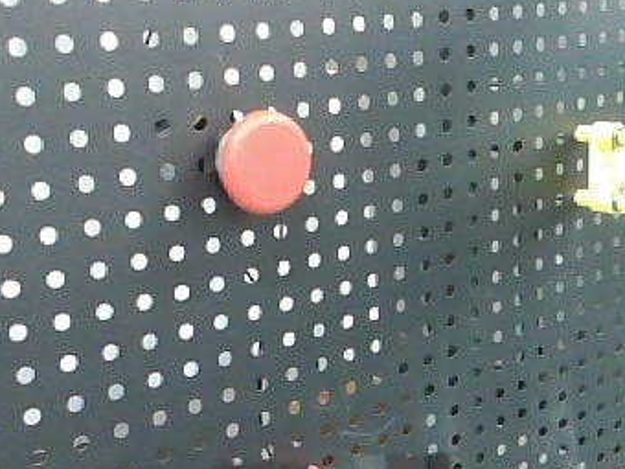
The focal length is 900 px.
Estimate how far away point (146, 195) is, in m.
0.330
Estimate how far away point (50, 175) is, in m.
0.309
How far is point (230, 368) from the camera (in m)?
0.366
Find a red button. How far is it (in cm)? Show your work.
Position in the image: (263, 160)
Edges: (229, 198), (301, 127)
Size in pixels = sqrt((301 - 229)^2 + (198 - 127)^2) = 101 px
Real size: about 3.8 cm
Depth = focal length * real size / size in pixels = 900 * 3.8 / 101 = 33.9 cm
